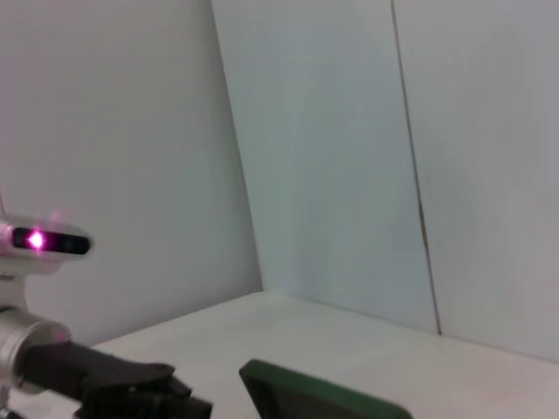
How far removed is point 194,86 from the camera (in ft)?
2.781

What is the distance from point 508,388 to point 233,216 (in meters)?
0.535

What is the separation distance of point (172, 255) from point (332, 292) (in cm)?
26.2

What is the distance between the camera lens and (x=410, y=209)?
0.610 m

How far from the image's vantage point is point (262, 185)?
860 millimetres

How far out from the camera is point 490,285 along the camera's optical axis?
55.2 centimetres

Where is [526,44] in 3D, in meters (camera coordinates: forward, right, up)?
(0.461, 0.208, 0.143)

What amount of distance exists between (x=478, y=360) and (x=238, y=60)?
0.550 m

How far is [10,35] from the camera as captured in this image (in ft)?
2.257

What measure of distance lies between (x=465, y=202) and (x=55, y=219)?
0.534 meters

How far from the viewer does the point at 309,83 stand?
703 millimetres

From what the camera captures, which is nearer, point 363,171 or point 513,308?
point 513,308

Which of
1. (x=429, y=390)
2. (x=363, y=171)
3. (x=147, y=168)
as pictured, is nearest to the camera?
(x=429, y=390)

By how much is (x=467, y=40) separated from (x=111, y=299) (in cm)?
59.4

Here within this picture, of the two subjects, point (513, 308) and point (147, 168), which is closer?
point (513, 308)

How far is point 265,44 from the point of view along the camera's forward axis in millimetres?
761

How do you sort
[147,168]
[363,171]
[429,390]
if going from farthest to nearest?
1. [147,168]
2. [363,171]
3. [429,390]

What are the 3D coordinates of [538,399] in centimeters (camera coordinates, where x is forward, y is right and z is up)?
(46.4, 22.0, -16.4)

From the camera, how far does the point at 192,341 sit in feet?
2.416

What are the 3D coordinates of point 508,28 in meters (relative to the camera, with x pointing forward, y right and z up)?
(0.470, 0.196, 0.161)

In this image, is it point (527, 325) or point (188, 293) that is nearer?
point (527, 325)

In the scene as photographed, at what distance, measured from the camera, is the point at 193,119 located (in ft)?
2.783

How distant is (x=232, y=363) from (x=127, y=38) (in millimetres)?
488
